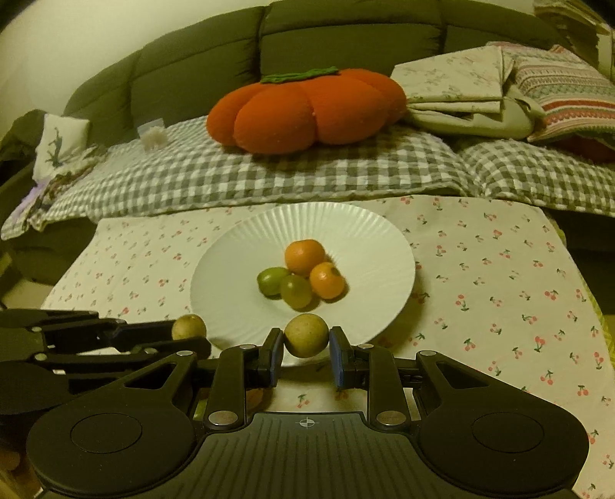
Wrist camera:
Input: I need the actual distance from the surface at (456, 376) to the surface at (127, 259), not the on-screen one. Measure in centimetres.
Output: 45.5 cm
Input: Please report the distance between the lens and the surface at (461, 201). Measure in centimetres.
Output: 33.4 cm
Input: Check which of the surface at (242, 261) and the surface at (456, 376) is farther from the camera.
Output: the surface at (242, 261)
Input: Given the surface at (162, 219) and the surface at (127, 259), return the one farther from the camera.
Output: the surface at (162, 219)
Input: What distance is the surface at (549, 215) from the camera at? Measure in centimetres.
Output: 33.0 cm
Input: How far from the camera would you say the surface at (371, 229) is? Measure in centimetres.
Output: 29.3 cm
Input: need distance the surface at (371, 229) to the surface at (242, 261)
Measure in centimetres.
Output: 14.2 cm
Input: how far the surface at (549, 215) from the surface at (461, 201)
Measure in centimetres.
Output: 18.0 cm
